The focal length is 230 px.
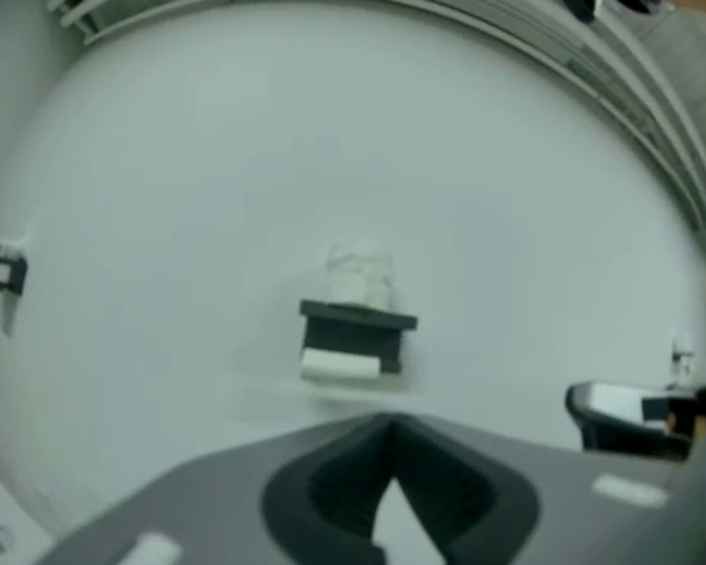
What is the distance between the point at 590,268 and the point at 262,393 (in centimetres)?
90.4

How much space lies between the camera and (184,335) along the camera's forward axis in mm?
380

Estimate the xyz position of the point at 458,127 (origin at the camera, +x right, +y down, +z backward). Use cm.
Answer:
(27.8, -44.4, -53.8)

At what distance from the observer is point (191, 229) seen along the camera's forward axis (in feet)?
1.400

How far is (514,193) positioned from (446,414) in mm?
576

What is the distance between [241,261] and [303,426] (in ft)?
1.035

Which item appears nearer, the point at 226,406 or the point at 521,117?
the point at 226,406

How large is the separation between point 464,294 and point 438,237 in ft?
0.435

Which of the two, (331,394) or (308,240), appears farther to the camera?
(308,240)

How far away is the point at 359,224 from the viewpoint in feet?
1.465

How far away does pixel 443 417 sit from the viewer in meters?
0.368

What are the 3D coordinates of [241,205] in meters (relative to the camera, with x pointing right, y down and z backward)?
(-0.226, -0.156, -0.443)

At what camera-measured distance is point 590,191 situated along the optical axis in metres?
0.545

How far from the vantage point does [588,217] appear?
0.515 metres

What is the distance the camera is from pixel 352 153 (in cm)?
48.8

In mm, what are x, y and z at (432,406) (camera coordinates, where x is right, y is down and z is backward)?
(144, 234, -373)

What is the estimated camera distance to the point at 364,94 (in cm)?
54.1

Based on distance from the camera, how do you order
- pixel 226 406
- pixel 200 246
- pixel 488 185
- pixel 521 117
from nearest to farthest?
pixel 226 406
pixel 200 246
pixel 488 185
pixel 521 117

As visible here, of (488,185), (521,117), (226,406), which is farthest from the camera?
(521,117)

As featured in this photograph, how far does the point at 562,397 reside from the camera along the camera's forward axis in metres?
0.383

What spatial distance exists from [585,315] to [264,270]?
81.0 cm

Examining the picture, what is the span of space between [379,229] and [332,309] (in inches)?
8.44

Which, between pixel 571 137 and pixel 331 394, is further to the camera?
pixel 571 137
